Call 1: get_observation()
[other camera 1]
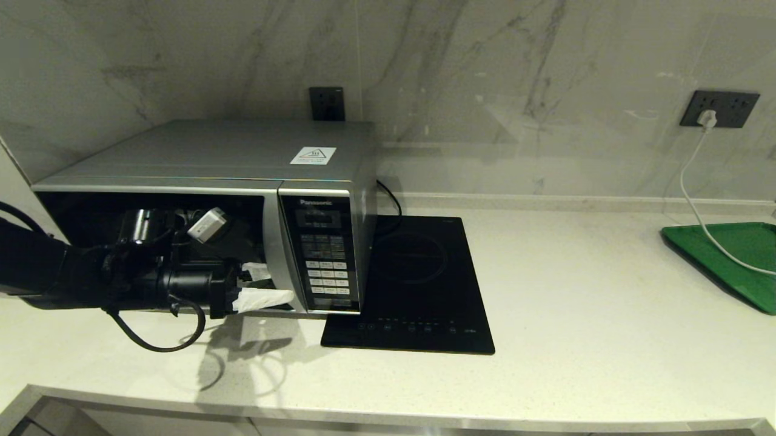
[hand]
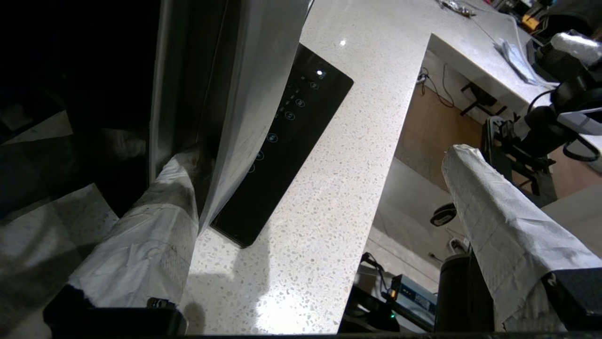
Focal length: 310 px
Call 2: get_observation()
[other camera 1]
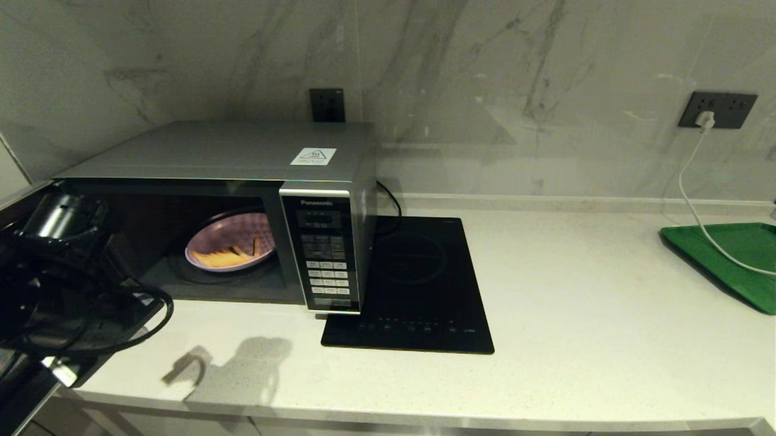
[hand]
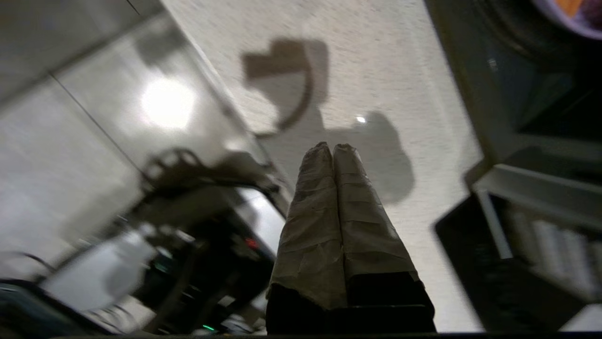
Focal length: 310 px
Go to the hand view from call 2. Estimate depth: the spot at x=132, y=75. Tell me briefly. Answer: 0.971 metres.
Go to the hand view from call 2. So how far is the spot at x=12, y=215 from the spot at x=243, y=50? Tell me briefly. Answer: Around 1.209 metres.
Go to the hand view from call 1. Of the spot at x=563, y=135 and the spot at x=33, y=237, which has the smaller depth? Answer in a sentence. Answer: It looks like the spot at x=33, y=237 is nearer.
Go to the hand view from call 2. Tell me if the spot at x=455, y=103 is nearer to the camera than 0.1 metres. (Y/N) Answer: N
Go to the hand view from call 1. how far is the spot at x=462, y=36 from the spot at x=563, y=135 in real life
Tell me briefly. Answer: Roughly 0.358 metres in a straight line.
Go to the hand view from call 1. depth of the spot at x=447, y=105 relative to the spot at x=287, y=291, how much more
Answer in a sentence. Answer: The spot at x=447, y=105 is 1.988 metres farther back.
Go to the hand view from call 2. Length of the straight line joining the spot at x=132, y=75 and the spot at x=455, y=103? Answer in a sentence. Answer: The distance is about 0.995 metres.
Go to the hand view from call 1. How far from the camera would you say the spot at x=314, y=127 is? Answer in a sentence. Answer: Its depth is about 0.374 metres.
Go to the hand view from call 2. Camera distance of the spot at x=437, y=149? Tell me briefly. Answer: About 0.314 metres from the camera.
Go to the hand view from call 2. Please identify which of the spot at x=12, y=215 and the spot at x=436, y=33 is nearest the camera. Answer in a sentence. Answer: That's the spot at x=436, y=33.
